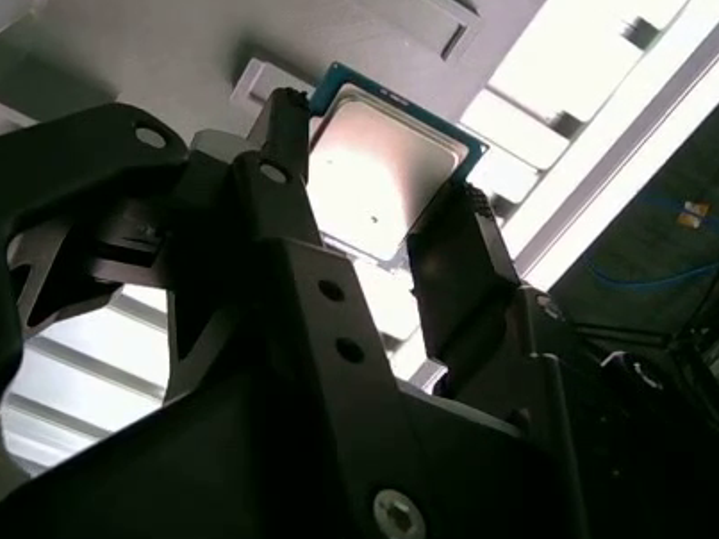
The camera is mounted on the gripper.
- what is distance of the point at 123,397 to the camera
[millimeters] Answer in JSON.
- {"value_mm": 329}
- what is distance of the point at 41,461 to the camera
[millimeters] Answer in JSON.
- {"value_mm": 354}
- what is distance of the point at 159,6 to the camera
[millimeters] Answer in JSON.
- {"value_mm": 223}
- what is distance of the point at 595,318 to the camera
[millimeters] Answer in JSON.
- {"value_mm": 1435}
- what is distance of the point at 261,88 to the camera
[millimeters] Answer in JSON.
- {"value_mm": 230}
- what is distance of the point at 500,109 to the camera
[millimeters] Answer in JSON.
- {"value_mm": 256}
